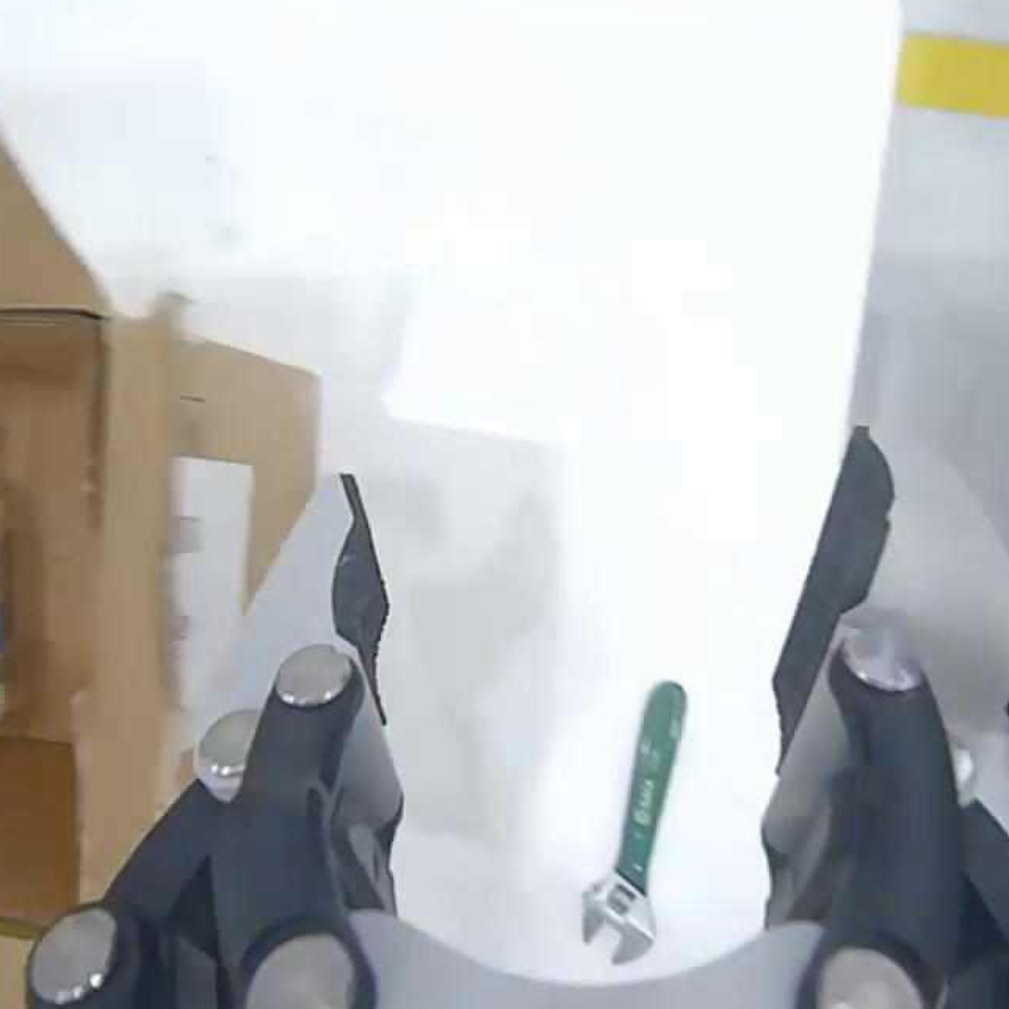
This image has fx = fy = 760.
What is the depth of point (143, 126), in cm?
43.3
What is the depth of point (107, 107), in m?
0.435
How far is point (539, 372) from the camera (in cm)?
41.1
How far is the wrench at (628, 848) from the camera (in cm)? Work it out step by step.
Actual size ≈ 13.4 cm
Edge pixels: (616, 935), (651, 692)
Size in the image = sqrt((651 - 616)^2 + (935 - 692)^2) = 246 px
Distance from the camera = focal length * actual size / size in the image = 760 * 13.4 / 246 = 41.4 cm
